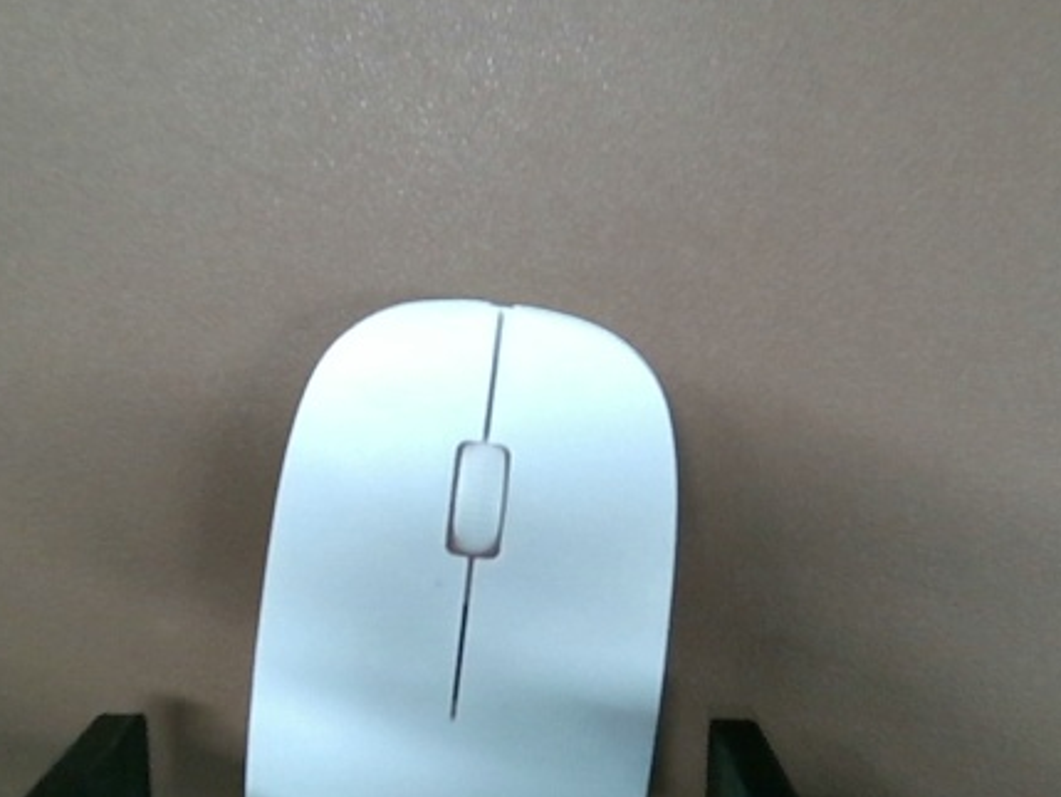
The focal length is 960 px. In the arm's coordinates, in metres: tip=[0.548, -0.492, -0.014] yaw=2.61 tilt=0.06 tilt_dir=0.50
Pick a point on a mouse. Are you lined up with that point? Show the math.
Mouse: at (463, 652)
Where the gripper would land: (429, 742)
Offset right in the picture ≈ 0.007 m
Offset up in the picture ≈ 0.027 m
Picture right, in the arm's axes = (cos(yaw), sin(yaw)) = (cos(2.61), sin(2.61)) = (-0.862, 0.507)
Picture up, in the arm's axes = (-sin(yaw), cos(yaw)) = (-0.507, -0.862)
Move = offset right * picture right + offset up * picture up = 0.007 * (-0.862, 0.507) + 0.027 * (-0.507, -0.862) = (-0.020, -0.020) m
New position = tip + move = (0.548, -0.492) + (-0.020, -0.020) = (0.528, -0.512) m
Length of the move = sqrt((-0.020)^2 + (-0.020)^2) = 0.028 m
Lined up (within 0.02 m)? 0.028 >= 0.02, so no
